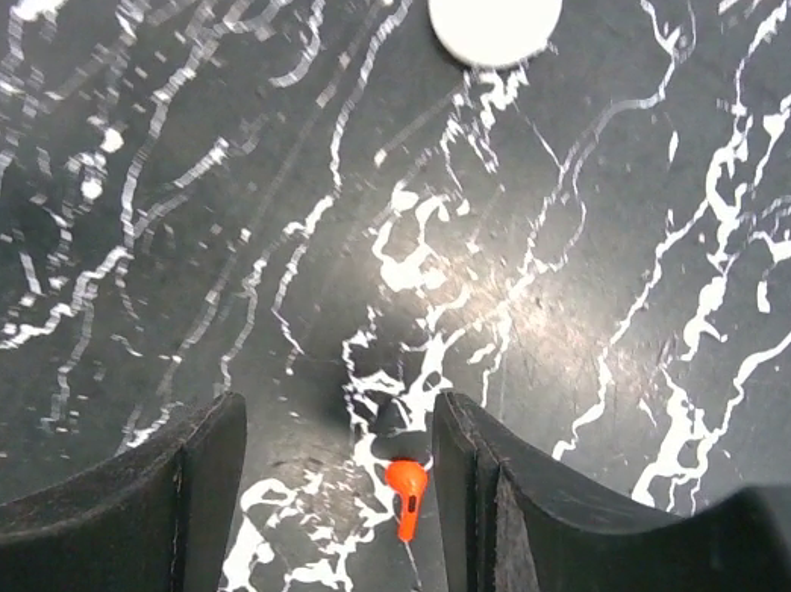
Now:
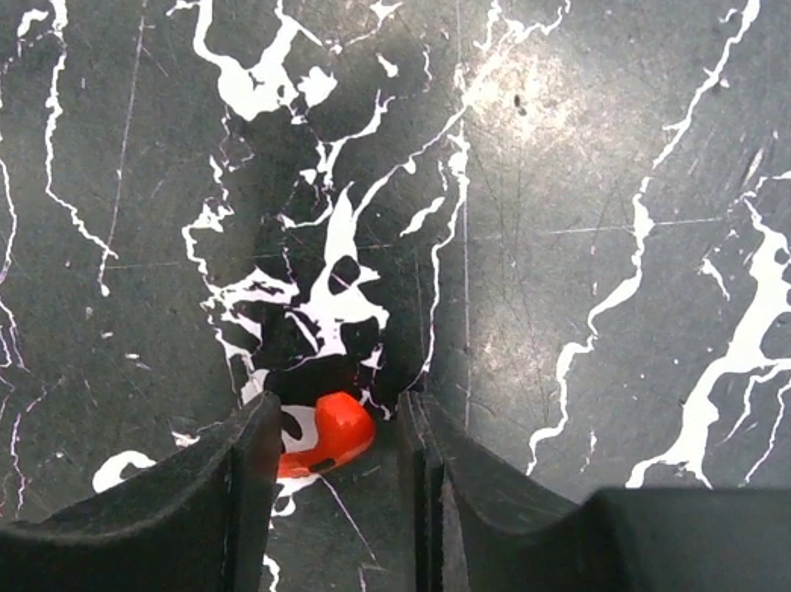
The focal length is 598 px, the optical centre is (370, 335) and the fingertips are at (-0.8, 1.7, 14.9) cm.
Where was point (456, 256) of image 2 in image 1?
[498, 379]
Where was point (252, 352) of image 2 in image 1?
[368, 421]
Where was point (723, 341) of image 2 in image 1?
[654, 453]
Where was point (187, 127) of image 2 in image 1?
[359, 289]
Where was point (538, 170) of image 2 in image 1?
[547, 337]
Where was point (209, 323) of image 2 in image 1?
[346, 400]
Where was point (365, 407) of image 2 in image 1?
[428, 471]
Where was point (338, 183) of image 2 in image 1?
[437, 330]
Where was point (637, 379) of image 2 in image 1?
[602, 471]
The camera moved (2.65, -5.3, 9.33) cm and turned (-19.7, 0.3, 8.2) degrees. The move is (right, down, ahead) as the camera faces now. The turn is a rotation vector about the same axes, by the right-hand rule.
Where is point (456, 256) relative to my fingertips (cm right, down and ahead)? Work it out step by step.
Match in image 1: (498, 379)
Lens distortion: small
Without the rotation = (498, 379) rotated by (19.7, -0.3, -8.2) degrees = (490, 150)
Shift in y = 150 − 256 = -106 px
Pixels from centre = 150 − 335 = -185 px
Depth = (focal length × move down − pixels from centre × move ahead) ÷ shift = (598 × (-5.3) − (-185) × 9.33) ÷ (-106) = (-3169.4 − (-1726.05)) ÷ (-106) = -1443.35 ÷ (-106) = 13.6 cm
Right of the camera = (x − centre x) × depth ÷ focal length = (456 − 370) × 13.6 ÷ 598 = 2.0 cm
Down from the camera = (y − centre y) × depth ÷ focal length = (256 − 335) × 13.6 ÷ 598 = -1.8 cm
Offset = (right, down, depth) − fingertips = (2.0, -1.8, 13.6) − (-0.8, 1.7, 14.9) = (2.8, -3.5, -1.3) cm
Between the fingers? no
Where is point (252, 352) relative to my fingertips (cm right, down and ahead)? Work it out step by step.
Match in image 1: (368, 421)
Lens distortion: small
Without the rotation = (368, 421) rotated by (19.7, -0.3, -8.2) degrees = (362, 214)
Shift in y = 214 − 352 = -138 px
Pixels from centre = 214 − 335 = -121 px
Depth = (focal length × move down − pixels from centre × move ahead) ÷ shift = (598 × (-5.3) − (-121) × 9.33) ÷ (-138) = (-3169.4 − (-1128.93)) ÷ (-138) = -2040.47 ÷ (-138) = 14.8 cm
Right of the camera = (x − centre x) × depth ÷ focal length = (252 − 370) × 14.8 ÷ 598 = -2.9 cm
Down from the camera = (y − centre y) × depth ÷ focal length = (352 − 335) × 14.8 ÷ 598 = 0.4 cm
Offset = (right, down, depth) − fingertips = (-2.9, 0.4, 14.8) − (-0.8, 1.7, 14.9) = (-2.1, -1.3, -0.1) cm
Between the fingers? maybe
